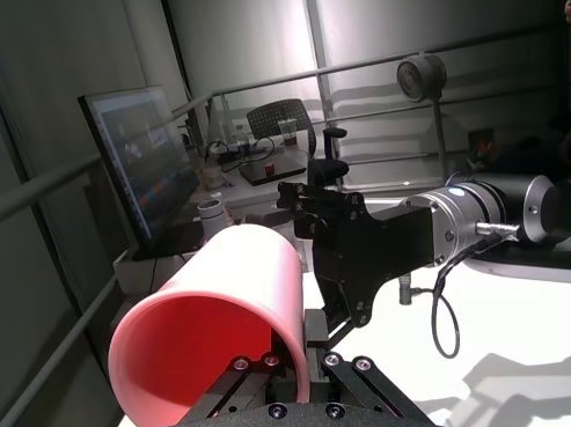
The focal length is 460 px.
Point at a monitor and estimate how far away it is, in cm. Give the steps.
Pixel: (138, 155)
Opposite edges: (119, 92), (172, 219)
Span in pixels = sqrt((172 - 119)**2 + (219 - 92)**2) = 138 px
True span ~ 34.8 cm
Depth = focal length * true span / span in pixels = 460 * 34.8 / 138 = 116.0 cm
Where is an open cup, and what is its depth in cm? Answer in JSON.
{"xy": [216, 323], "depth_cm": 20.3}
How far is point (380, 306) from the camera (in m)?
0.68
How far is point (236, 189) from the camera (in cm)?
170.8
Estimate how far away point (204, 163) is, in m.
2.13
